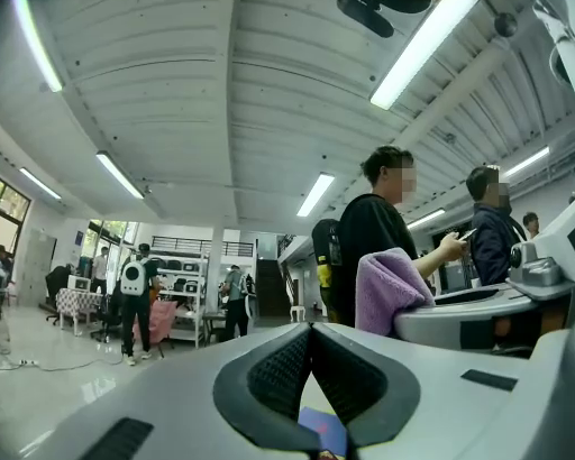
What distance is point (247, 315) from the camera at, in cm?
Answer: 302.7 centimeters.
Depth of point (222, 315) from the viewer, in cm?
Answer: 321.3 centimeters.
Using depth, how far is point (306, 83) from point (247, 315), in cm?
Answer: 371.7 centimeters.
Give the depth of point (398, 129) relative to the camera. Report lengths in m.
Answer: 1.955 meters.
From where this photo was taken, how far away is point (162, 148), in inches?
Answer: 92.2 inches.
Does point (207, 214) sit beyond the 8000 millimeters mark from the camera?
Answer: No.
